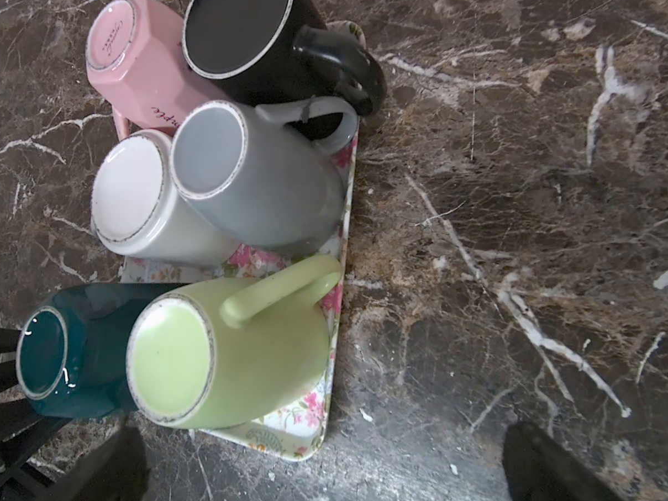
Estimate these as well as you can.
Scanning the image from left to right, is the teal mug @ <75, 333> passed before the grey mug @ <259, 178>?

yes

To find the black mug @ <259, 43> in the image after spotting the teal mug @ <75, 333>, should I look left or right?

right

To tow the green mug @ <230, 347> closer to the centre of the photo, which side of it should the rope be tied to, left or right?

right

